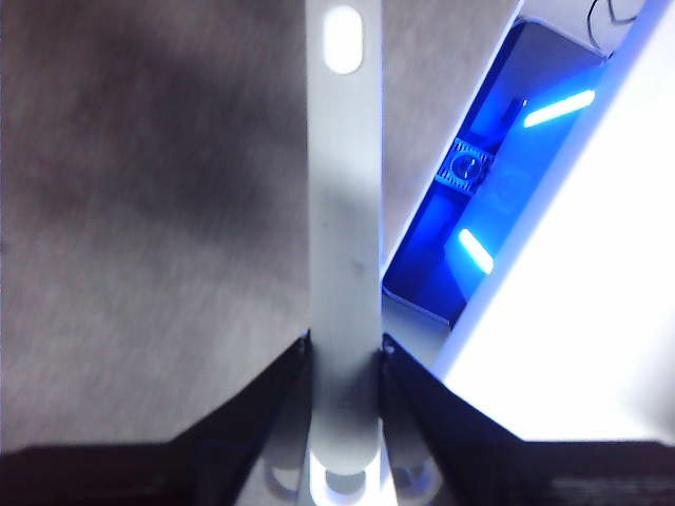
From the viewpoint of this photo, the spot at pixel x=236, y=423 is eight centimetres away.
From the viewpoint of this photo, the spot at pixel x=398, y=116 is nineteen centimetres away.
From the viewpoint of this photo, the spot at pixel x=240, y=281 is twenty-one centimetres away.
